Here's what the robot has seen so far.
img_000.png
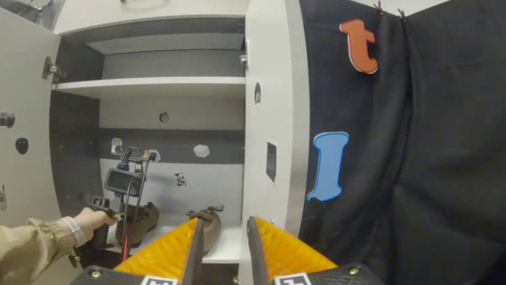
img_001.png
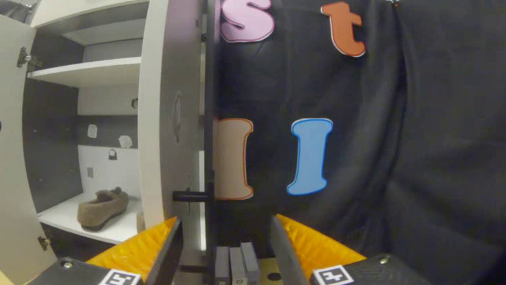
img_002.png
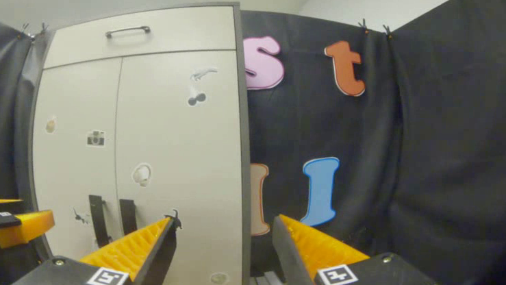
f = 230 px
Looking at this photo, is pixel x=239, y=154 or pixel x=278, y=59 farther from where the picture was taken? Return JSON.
{"result": "pixel x=278, y=59"}
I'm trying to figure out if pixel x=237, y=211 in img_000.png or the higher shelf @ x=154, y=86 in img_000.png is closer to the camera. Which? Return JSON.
{"result": "higher shelf @ x=154, y=86 in img_000.png"}
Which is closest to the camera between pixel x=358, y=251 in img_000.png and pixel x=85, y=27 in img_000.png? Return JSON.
{"result": "pixel x=85, y=27 in img_000.png"}
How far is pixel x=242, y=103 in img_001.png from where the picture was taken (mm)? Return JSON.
{"result_mm": 679}
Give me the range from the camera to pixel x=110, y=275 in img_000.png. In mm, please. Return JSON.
{"result_mm": 60}
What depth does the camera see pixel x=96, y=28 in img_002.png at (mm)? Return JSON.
{"result_mm": 382}
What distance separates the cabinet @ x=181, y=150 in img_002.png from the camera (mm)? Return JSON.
{"result_mm": 394}
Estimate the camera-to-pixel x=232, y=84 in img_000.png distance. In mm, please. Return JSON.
{"result_mm": 432}
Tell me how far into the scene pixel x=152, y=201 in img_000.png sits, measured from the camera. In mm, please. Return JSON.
{"result_mm": 681}
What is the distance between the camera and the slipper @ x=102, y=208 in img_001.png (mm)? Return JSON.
{"result_mm": 438}
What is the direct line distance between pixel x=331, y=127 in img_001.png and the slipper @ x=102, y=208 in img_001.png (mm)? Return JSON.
{"result_mm": 757}
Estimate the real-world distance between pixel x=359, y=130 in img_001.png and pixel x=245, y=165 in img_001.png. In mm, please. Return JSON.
{"result_mm": 446}
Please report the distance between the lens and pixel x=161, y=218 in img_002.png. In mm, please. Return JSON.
{"result_mm": 376}
